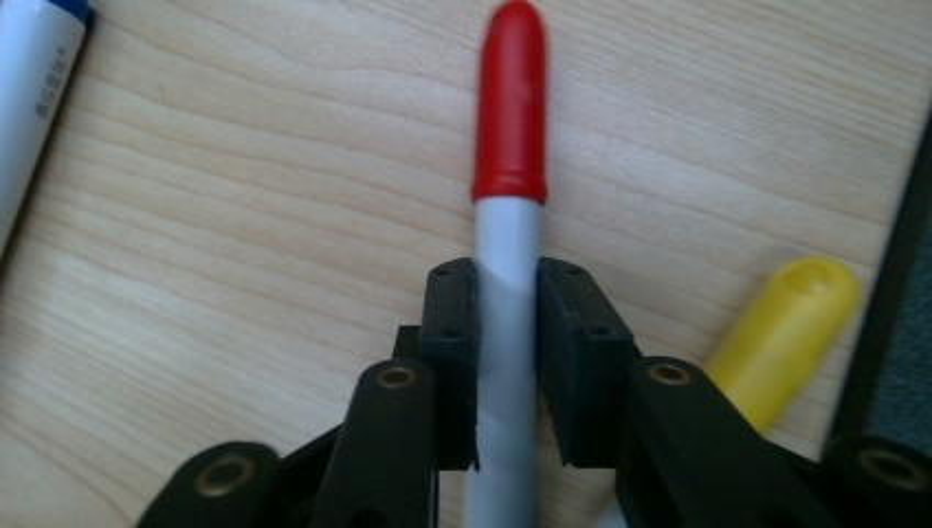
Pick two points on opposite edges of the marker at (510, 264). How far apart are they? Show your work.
Actual size ~ 1.1 cm
Opposite edges: (478, 263), (537, 265)
Apparent size = sqrt((537 - 478)**2 + (265 - 263)**2) = 59 px
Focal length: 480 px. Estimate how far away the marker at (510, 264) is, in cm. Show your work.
Depth = focal length * actual size / apparent size = 480 * 1.1 / 59 = 8.9 cm
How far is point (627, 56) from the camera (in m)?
0.12
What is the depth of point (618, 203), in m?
0.12
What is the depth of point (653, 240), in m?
0.12
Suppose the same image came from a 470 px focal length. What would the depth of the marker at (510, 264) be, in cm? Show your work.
Depth = focal length * actual size / apparent size = 470 * 1.1 / 59 = 8.8 cm
